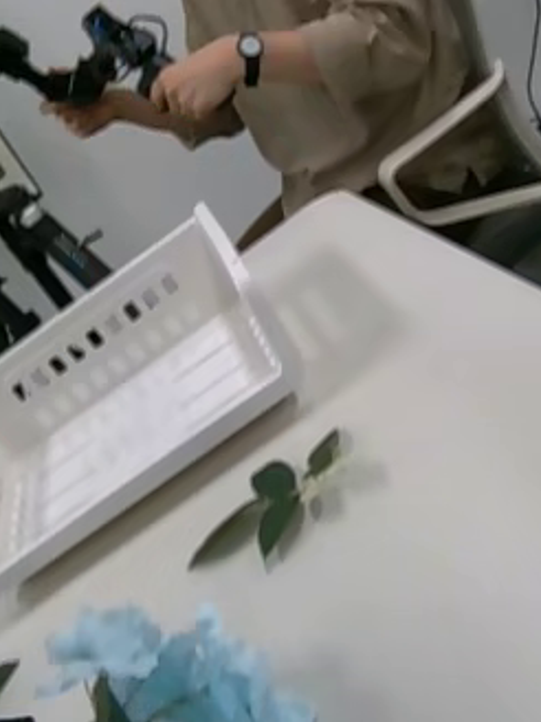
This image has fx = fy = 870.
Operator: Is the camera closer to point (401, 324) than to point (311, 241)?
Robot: yes
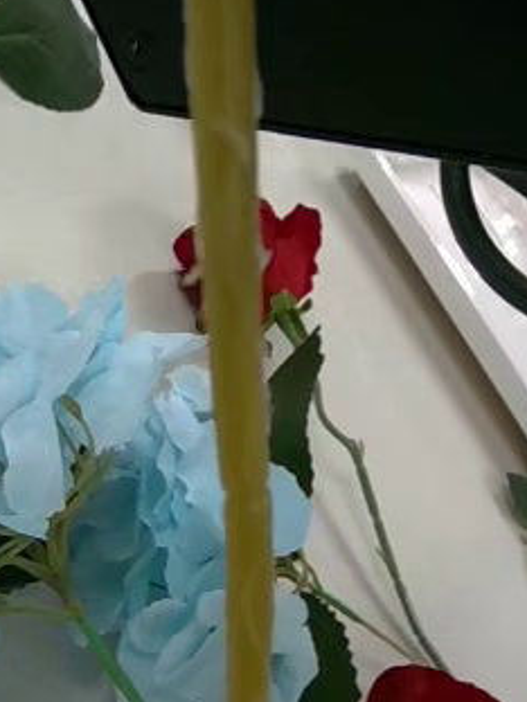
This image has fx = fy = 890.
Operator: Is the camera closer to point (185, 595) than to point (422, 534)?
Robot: yes
